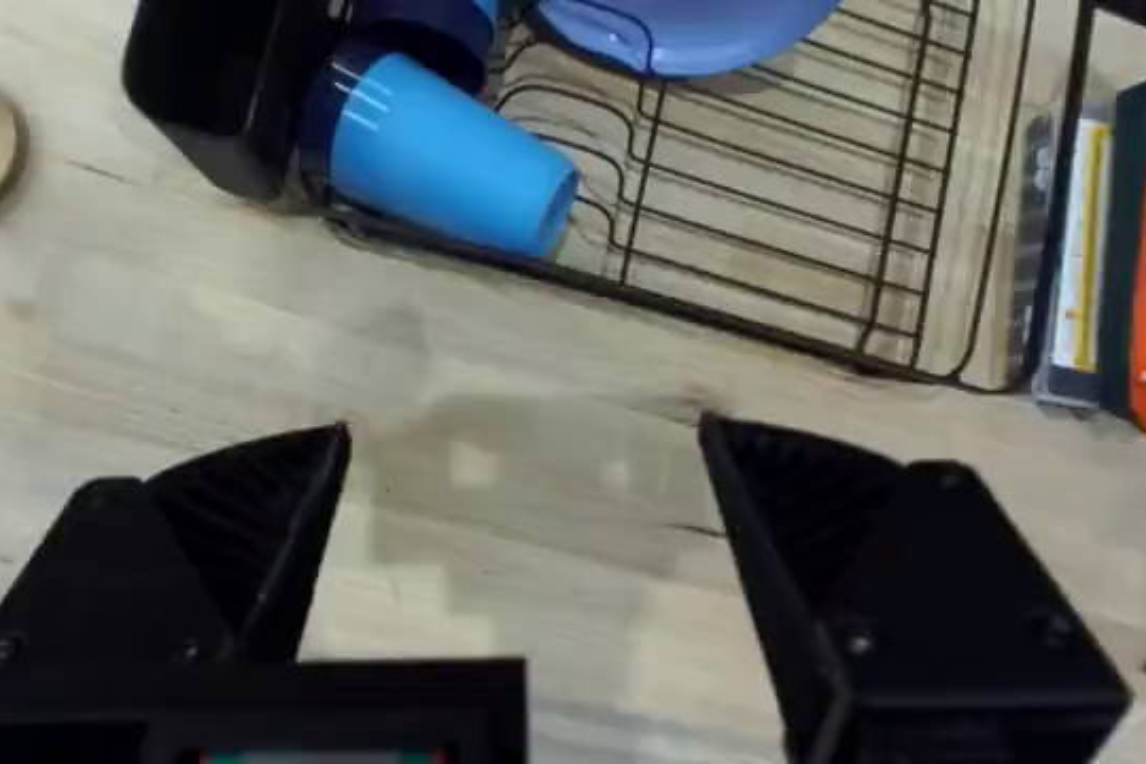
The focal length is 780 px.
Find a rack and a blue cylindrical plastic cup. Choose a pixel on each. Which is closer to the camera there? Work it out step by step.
Rack: at (794, 215), depth ≈ 48.3 cm
Blue cylindrical plastic cup: at (412, 149), depth ≈ 35.4 cm
Compare the depths: 35.4 < 48.3
Closer: blue cylindrical plastic cup
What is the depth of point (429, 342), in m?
0.45
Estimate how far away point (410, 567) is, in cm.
43.3
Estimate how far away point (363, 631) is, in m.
0.43
